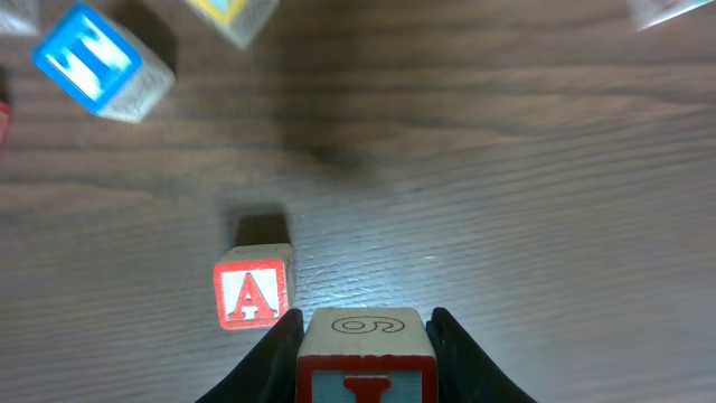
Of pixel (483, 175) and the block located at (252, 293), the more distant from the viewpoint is pixel (483, 175).
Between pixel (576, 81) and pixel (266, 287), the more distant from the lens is pixel (576, 81).
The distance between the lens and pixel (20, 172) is 16.9 centimeters.
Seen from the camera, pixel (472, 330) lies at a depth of 19.5 centimeters.
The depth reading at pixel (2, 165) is 16.8 centimeters.
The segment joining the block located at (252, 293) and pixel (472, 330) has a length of 11.8 centimeters.
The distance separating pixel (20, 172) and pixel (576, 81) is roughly 27.5 centimeters.
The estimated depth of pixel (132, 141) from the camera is 17.1 centimeters.
